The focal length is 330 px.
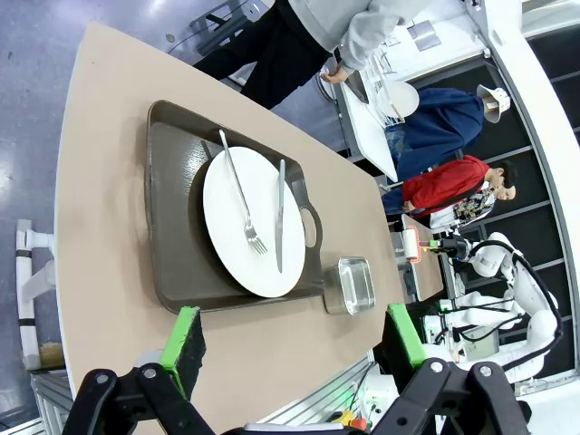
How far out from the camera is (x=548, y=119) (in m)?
3.571

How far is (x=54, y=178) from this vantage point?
1.023 meters

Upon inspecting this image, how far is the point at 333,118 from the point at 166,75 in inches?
130.94

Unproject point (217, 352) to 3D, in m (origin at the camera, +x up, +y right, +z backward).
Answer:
(-0.174, -0.097, -0.411)

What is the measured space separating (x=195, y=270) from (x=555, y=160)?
16.720ft

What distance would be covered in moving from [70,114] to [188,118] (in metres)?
0.177

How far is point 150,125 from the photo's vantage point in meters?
0.401

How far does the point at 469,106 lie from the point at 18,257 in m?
2.398

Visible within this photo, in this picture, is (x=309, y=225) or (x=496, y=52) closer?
(x=309, y=225)

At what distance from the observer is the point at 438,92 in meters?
1.861

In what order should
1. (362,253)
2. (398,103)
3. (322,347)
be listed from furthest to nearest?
(398,103)
(362,253)
(322,347)

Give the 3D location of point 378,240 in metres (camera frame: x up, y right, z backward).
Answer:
(-0.063, 0.311, -1.121)

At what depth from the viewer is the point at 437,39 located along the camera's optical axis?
4.490 m

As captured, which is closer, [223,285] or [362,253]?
[223,285]

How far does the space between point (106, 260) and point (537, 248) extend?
5.322m

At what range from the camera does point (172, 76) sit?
47.5 cm

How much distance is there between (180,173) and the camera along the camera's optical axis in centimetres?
44.3

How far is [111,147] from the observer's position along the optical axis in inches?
14.04

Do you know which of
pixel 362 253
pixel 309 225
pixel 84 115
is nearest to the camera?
pixel 84 115

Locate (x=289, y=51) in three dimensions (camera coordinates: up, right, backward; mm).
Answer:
(599, 1, -1047)

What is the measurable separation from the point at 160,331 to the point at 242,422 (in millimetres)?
184

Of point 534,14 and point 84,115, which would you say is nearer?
point 84,115

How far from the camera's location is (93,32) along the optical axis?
35.3 centimetres
